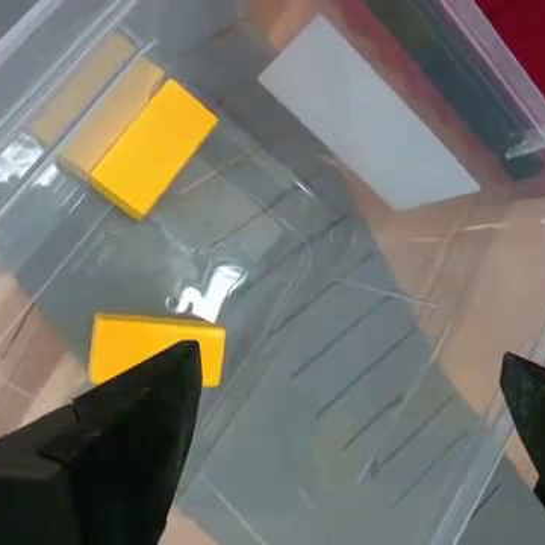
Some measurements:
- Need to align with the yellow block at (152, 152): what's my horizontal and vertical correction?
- 80 millimeters left / 32 millimeters up
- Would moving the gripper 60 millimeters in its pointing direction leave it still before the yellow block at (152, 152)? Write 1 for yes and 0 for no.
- 1
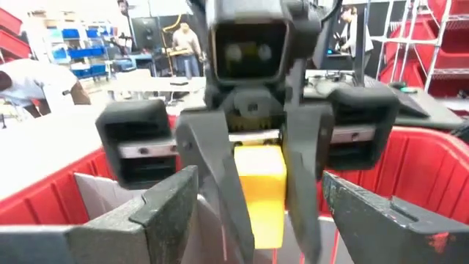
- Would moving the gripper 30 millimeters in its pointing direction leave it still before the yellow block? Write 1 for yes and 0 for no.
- 0
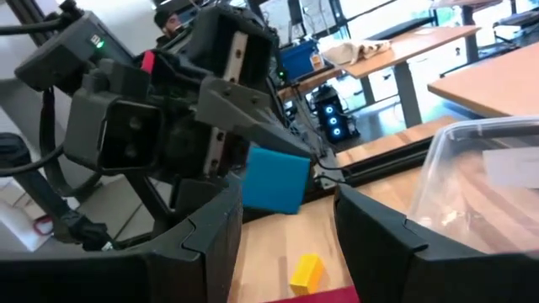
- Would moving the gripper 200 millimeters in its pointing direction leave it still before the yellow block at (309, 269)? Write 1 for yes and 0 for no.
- 1
